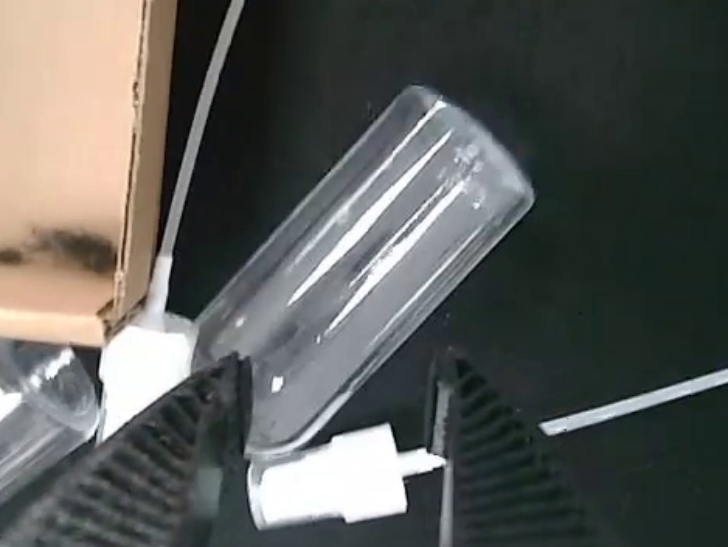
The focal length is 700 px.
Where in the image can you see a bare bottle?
(357, 278)

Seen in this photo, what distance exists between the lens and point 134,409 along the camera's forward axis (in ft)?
0.569

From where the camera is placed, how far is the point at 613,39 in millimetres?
193

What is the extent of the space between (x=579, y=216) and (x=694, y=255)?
0.035m

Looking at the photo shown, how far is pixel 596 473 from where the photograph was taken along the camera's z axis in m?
0.211

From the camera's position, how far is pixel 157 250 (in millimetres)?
184

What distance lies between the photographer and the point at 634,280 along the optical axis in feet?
0.671

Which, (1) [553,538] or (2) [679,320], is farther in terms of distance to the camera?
(2) [679,320]

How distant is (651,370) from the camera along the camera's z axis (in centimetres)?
20.9

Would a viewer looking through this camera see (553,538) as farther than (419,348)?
No

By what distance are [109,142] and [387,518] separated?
0.132 meters

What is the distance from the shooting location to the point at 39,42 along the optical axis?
0.177 meters

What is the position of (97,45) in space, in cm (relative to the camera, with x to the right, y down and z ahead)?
(-6.9, -5.8, 17.8)

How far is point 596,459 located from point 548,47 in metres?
0.117

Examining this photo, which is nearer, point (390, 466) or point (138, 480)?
point (138, 480)

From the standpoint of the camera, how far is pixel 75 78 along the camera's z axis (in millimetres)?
178

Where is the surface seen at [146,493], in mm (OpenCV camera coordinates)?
(-30, 30, 95)

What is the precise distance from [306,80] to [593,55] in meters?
0.076
